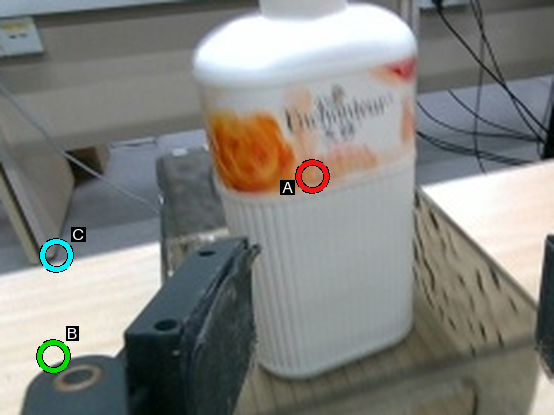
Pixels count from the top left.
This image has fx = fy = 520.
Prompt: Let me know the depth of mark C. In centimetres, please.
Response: Seen from the camera, mark C lies at a depth of 167.5 cm.

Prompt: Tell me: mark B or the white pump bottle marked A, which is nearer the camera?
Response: In the comparison between mark B and the white pump bottle marked A, the closer to the camera is the white pump bottle marked A.

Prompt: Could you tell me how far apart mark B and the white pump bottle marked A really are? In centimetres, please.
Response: The distance separating mark B and the white pump bottle marked A is roughly 20.9 cm.

